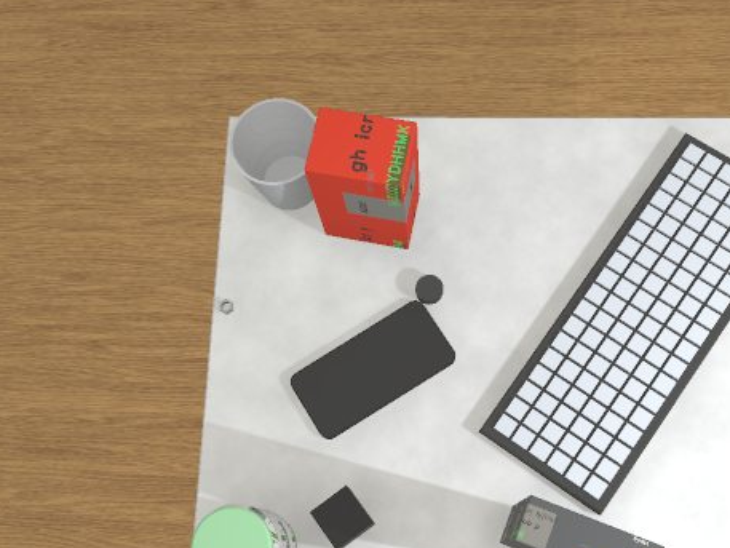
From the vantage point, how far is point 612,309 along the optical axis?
918 millimetres

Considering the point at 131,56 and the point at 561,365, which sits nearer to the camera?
the point at 561,365

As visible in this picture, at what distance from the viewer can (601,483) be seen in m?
0.874

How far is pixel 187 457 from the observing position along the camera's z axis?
173.1 centimetres

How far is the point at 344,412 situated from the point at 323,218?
187 millimetres

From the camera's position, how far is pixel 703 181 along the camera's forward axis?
3.106 ft

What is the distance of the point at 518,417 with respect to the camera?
895 mm

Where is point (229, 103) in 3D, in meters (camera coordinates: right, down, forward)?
(-0.271, -0.341, 1.924)

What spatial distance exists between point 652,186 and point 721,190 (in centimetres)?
6.3

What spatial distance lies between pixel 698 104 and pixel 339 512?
130.1 centimetres

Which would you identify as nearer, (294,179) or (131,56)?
(294,179)

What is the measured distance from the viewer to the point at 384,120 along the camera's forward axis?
0.819m

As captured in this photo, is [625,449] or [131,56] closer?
[625,449]

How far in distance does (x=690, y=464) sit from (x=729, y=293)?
0.533 ft

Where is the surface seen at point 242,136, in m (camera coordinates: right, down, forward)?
(-0.117, -0.131, 0.920)

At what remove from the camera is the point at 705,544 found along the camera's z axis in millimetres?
870

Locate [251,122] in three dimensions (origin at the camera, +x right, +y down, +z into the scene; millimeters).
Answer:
(-108, -145, 921)

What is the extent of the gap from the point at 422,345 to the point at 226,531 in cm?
27.1

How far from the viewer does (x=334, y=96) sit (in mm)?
1912

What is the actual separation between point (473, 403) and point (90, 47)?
4.559 ft

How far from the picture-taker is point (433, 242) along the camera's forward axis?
38.03 inches
